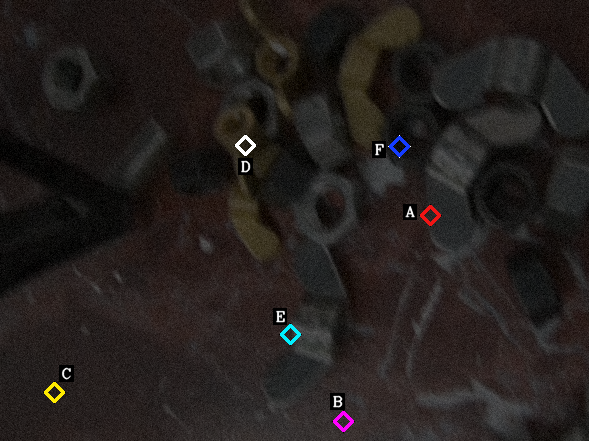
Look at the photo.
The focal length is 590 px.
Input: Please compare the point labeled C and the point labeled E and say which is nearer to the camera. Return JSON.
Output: {"result": "point labeled E"}
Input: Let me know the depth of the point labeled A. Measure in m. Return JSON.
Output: {"result_m": 0.195}
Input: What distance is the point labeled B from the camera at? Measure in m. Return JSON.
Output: {"result_m": 0.221}
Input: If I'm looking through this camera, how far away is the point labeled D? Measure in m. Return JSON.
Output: {"result_m": 0.216}
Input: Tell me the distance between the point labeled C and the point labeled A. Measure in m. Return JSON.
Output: {"result_m": 0.178}
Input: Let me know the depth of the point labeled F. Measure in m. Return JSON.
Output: {"result_m": 0.209}
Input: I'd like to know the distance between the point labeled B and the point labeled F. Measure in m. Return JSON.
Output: {"result_m": 0.096}
